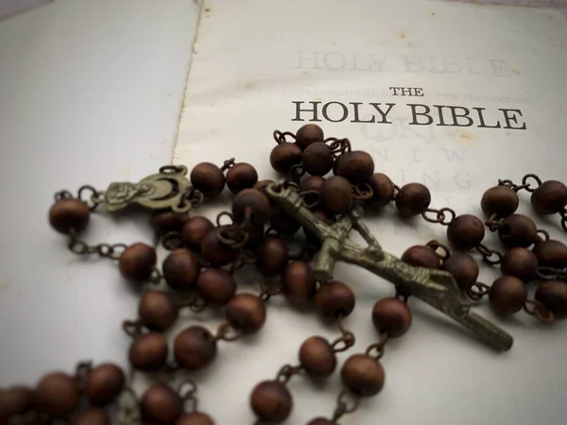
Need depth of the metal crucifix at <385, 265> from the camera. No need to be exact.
Around 141 mm.
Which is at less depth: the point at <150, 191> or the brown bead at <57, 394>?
The brown bead at <57, 394>.
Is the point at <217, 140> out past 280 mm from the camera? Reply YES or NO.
NO
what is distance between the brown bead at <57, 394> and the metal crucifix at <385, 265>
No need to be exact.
Roughly 56 mm in a straight line.
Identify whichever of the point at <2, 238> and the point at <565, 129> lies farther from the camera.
It's the point at <565, 129>.
